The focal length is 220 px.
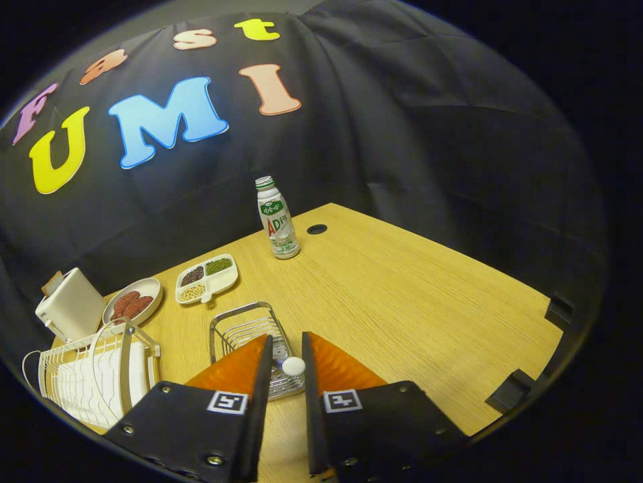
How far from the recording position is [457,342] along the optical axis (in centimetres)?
19.7

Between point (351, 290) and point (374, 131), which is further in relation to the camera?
point (374, 131)

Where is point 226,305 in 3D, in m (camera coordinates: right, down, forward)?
(-0.176, 0.138, 0.367)

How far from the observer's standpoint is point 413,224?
0.815 metres

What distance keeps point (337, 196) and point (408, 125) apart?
0.436 meters

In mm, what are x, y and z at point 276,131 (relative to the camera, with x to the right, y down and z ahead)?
(-143, -444, 666)

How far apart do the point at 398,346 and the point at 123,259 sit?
768mm

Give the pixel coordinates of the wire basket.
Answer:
(246, 335)

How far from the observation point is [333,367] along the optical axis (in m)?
0.095

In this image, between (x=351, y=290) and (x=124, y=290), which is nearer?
(x=351, y=290)

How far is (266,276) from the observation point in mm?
441

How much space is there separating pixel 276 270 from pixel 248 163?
0.436m

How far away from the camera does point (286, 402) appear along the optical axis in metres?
0.174

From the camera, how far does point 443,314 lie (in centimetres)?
24.7

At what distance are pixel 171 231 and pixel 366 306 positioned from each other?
605mm

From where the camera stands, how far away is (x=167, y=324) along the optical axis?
0.327 metres

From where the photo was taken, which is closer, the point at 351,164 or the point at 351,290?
the point at 351,290

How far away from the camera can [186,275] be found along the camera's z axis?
0.479 meters
